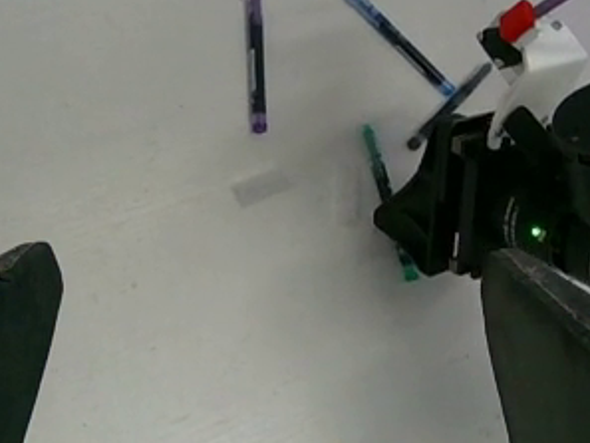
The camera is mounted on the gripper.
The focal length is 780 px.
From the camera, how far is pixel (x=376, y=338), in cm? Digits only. 53.4
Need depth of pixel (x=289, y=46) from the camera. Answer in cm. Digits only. 54.9
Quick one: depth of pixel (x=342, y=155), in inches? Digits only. 21.7
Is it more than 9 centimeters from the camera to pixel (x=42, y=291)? Yes
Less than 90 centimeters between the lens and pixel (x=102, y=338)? Yes
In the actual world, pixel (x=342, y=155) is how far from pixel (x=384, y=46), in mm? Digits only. 100
